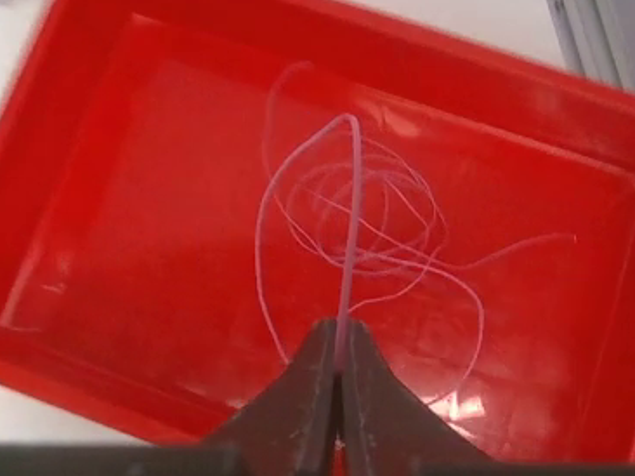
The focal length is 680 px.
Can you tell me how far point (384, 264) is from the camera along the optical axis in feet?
1.566

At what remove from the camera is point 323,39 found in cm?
47.4

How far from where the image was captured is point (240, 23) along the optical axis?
0.494m

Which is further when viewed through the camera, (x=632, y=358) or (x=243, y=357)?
(x=243, y=357)

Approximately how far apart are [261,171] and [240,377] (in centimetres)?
14.8

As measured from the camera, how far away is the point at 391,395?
9.9cm

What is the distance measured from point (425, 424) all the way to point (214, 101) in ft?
1.483

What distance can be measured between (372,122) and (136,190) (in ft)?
0.586

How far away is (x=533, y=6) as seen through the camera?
1.753 feet

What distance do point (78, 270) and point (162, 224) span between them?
2.59 inches

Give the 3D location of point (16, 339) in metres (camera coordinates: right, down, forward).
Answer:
(-0.202, 0.068, 0.462)

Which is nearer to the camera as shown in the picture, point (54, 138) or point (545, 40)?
point (54, 138)

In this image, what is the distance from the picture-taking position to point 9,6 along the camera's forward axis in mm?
549

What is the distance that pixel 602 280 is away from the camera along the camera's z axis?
0.471m

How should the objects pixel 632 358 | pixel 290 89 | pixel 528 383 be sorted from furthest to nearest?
pixel 290 89, pixel 528 383, pixel 632 358

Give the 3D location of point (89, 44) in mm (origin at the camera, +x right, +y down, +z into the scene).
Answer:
(-160, -137, 489)

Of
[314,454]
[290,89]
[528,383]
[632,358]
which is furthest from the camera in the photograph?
[290,89]

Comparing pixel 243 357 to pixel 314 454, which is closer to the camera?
pixel 314 454

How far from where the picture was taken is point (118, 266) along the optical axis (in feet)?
1.593

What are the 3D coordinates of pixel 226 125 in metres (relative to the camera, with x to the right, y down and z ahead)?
(-0.066, -0.083, 0.508)

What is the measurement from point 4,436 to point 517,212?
391 mm

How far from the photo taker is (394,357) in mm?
462

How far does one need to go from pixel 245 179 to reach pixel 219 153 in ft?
0.092
